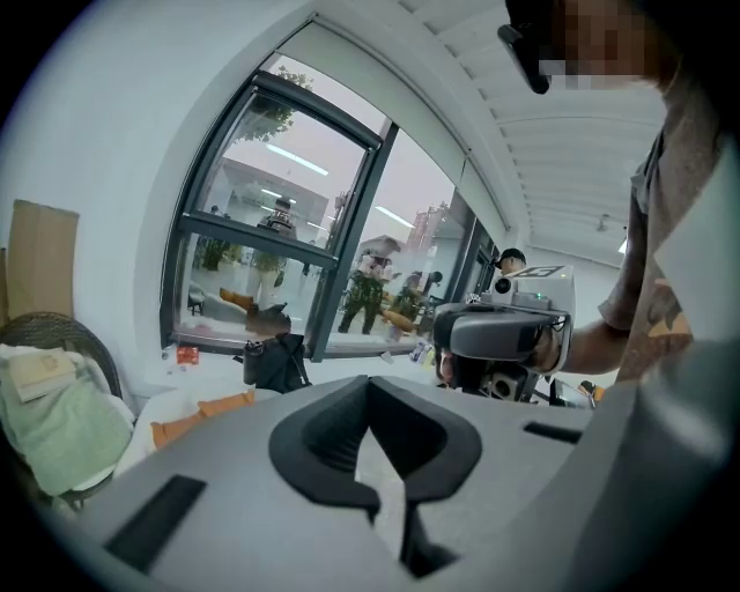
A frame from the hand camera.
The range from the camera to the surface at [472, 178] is 1.50 m.
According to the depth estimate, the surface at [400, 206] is 1.24 m from the camera.
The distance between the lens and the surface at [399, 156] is 1.08 m.
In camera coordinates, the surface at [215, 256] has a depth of 0.75 m.
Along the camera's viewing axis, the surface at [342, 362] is 1.25 m out.
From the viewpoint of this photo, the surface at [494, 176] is 1.54 m away.
